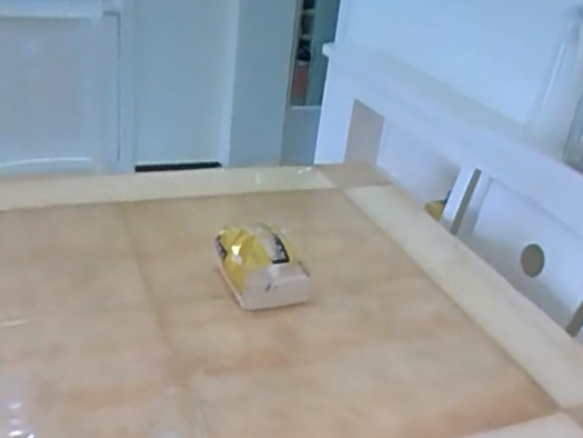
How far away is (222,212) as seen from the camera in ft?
3.85

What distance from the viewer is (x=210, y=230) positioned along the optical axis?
1101 mm

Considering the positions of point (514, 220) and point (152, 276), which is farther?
point (514, 220)

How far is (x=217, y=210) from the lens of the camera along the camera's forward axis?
117.4 centimetres

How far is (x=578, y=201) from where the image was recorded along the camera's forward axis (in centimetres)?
104.5

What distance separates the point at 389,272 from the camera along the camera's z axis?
102.2cm

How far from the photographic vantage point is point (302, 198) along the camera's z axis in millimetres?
1272

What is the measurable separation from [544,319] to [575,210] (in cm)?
20.4

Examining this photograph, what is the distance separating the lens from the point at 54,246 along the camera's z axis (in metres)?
0.98

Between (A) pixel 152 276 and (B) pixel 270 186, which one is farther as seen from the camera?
(B) pixel 270 186

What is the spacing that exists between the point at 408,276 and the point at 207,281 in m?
0.31

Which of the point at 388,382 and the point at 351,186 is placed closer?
the point at 388,382

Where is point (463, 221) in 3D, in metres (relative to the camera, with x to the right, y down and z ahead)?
(0.339, 0.005, 1.308)

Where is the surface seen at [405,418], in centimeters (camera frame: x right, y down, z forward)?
(12.5, 21.7, 72.6)

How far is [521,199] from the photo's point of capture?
1139mm

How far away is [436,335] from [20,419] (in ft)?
1.62

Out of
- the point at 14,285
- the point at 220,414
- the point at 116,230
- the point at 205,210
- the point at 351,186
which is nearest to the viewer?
the point at 220,414

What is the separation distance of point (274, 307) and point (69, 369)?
262 millimetres

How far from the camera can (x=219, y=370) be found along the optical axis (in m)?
0.75

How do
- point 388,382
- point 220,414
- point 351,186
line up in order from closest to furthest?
1. point 220,414
2. point 388,382
3. point 351,186

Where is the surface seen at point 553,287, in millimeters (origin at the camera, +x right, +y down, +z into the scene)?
(427, 111, 1075)

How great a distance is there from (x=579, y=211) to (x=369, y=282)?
367 mm

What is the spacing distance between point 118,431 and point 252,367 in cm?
16.5
